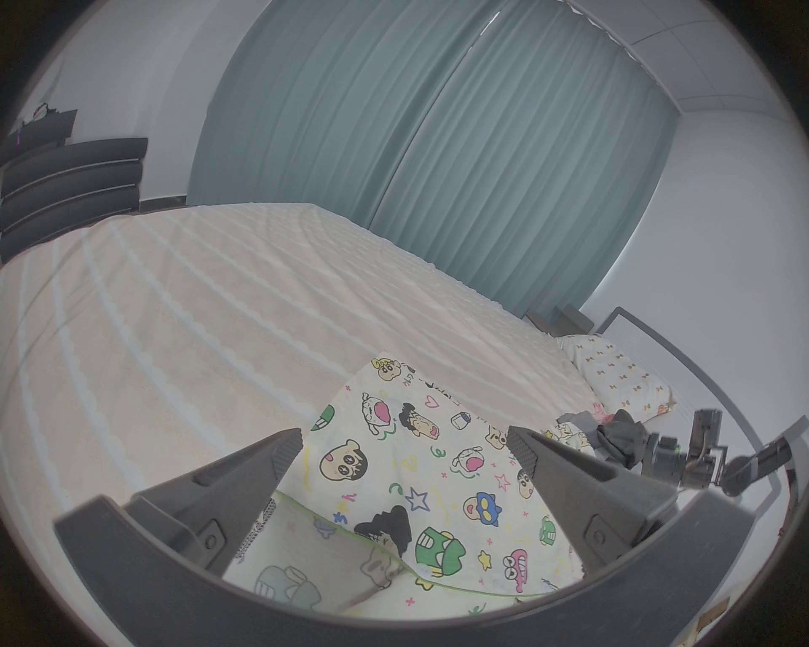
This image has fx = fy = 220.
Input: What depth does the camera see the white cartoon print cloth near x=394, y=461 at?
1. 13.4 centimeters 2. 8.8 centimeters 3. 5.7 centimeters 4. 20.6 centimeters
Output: 4.
